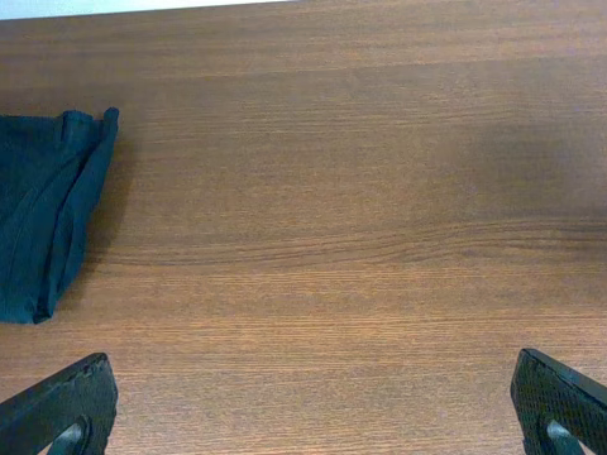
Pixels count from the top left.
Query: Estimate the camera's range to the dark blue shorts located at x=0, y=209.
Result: Roughly 43.8 cm
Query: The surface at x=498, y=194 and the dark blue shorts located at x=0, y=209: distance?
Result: Roughly 53.0 cm
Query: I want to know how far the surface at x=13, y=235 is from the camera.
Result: Roughly 42.3 cm
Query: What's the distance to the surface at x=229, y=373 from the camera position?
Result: Roughly 37.7 cm
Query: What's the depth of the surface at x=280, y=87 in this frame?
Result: Roughly 53.0 cm
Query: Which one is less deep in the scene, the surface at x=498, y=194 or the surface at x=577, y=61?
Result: The surface at x=498, y=194
